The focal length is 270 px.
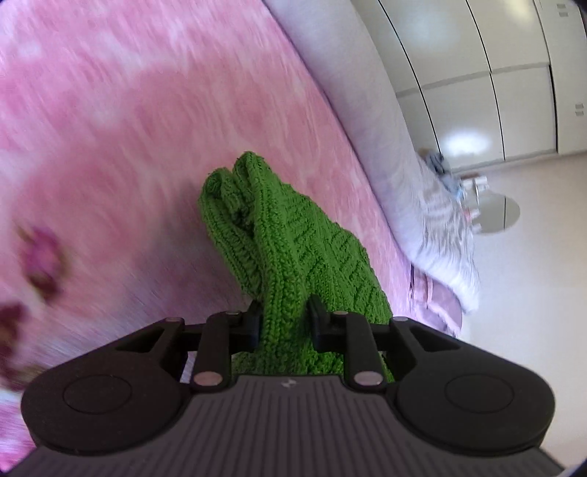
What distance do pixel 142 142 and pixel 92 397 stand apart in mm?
219

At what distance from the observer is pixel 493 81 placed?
1.36m

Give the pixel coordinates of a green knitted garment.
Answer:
(294, 253)

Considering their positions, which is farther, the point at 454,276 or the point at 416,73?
the point at 416,73

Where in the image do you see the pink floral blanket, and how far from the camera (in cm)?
[128,147], 19.6 cm

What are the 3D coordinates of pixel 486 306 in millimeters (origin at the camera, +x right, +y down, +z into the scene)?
(1180, 419, 1284)

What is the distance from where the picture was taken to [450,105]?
1.65 metres

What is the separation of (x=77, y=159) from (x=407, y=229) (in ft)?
2.87

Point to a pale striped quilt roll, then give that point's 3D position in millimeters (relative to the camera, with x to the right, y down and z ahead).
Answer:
[404,154], at (356, -250, 765)

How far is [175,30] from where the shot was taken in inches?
9.66

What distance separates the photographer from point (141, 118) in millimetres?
208

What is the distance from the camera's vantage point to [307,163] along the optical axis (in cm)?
46.8

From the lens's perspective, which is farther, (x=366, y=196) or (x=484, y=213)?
(x=484, y=213)

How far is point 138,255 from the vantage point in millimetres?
193

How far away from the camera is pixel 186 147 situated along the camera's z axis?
25.3 centimetres

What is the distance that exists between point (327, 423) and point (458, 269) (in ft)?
3.76

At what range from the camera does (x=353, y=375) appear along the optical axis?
0.06 m

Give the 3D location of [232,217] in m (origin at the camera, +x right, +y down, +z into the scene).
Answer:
(-0.035, -0.012, 0.170)

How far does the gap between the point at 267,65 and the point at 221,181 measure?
1.131ft

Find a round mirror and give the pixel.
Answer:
(503,220)

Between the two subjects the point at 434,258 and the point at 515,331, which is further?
the point at 515,331
